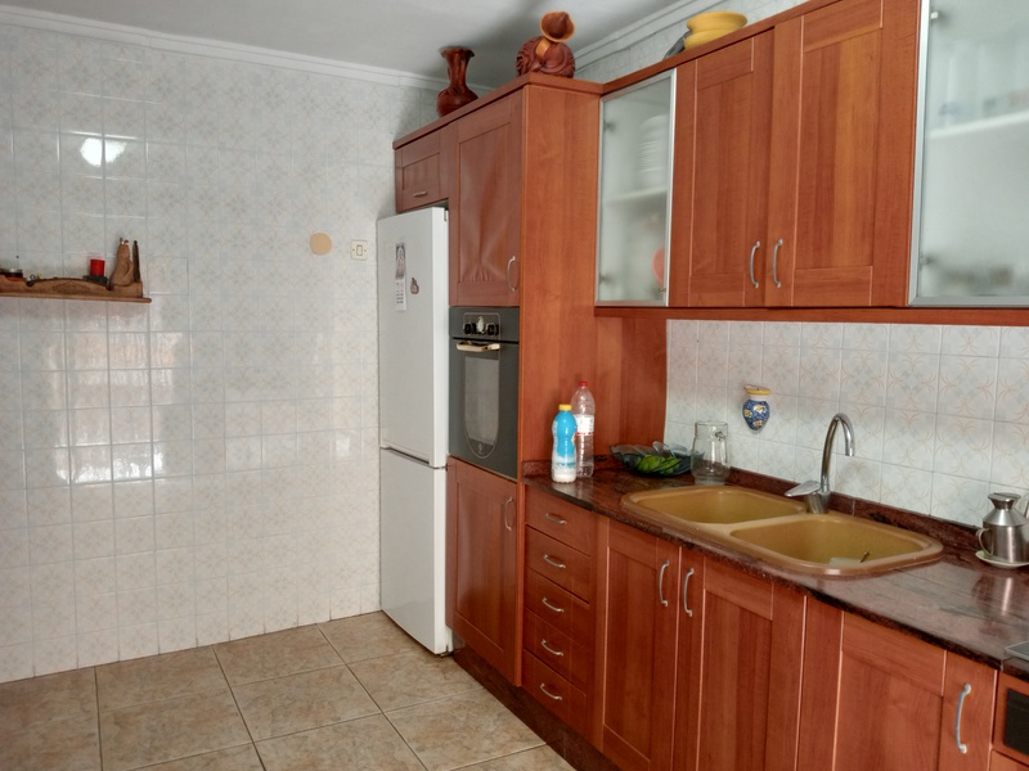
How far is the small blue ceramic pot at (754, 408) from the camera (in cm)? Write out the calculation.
Edges: (759, 386), (753, 431)
Real size ≈ 14.0 cm
Size in the image = √((759 - 753)² + (431 - 386)²) = 45 px
Focal length ≈ 830 px
Depth = focal length × real size / size in the image = 830 × 14.0 / 45 = 258.2 cm
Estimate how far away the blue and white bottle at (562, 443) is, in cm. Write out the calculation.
Edges: (563, 403), (563, 483)
Real size ≈ 26.0 cm
Size in the image = 483 - 403 = 80 px
Depth = focal length × real size / size in the image = 830 × 26.0 / 80 = 269.8 cm
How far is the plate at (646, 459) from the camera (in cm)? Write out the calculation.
Edges: (612, 455), (690, 455)
Real size ≈ 27.0 cm
Size in the image = 690 - 612 = 78 px
Depth = focal length × real size / size in the image = 830 × 27.0 / 78 = 287.3 cm
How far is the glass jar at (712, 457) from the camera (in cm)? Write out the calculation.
Edges: (710, 421), (710, 485)
Real size ≈ 20.5 cm
Size in the image = 485 - 421 = 64 px
Depth = focal length × real size / size in the image = 830 × 20.5 / 64 = 265.9 cm
